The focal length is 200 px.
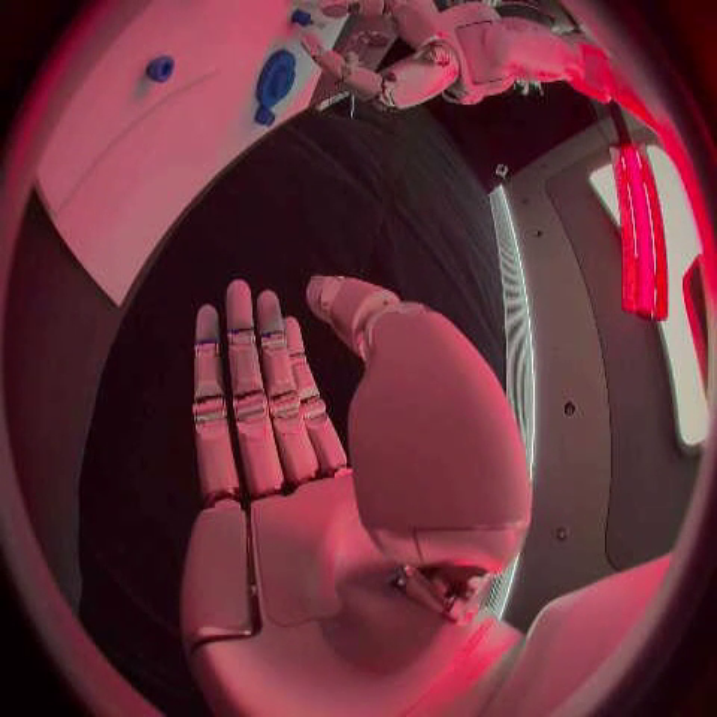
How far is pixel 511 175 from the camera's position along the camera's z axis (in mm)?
1787

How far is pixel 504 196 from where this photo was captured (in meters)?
1.933

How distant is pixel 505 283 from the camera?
5.323 feet
